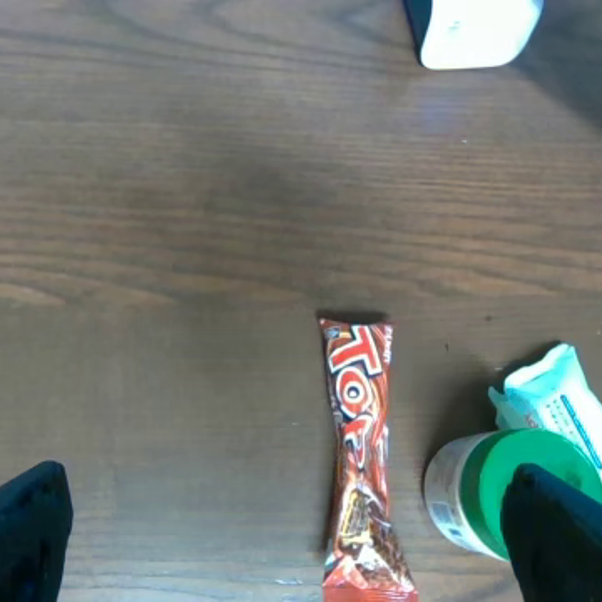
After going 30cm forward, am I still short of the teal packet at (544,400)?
No
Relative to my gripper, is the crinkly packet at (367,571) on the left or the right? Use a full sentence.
To center on the crinkly packet at (367,571), the arm must translate right.
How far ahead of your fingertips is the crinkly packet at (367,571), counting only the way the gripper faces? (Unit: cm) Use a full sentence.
Along the gripper's pointing direction, the crinkly packet at (367,571) lies ahead of the fingertips by 12.7cm.
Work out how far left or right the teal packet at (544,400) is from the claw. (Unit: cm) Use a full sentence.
To line the gripper up with the teal packet at (544,400), it needs to move 16.2cm right.
